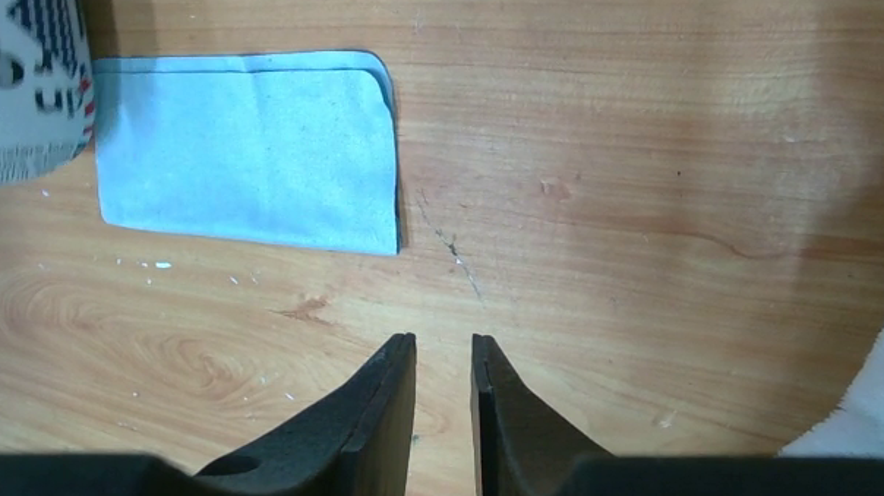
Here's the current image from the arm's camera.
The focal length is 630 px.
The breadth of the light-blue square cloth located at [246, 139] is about 6.8 cm.
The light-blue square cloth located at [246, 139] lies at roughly 23.2 cm from the camera.
